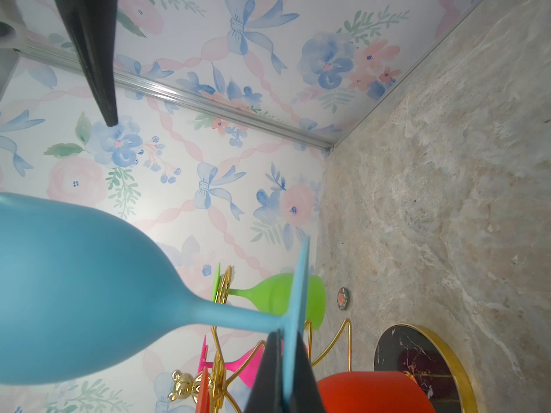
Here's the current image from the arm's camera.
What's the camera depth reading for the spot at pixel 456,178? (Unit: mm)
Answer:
332 mm
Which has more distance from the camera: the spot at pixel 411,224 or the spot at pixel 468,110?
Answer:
the spot at pixel 411,224
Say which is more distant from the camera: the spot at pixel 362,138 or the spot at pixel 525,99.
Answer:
the spot at pixel 362,138
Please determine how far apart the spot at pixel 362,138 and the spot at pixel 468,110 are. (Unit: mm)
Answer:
280 mm
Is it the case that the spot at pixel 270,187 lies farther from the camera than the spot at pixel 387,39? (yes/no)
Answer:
yes
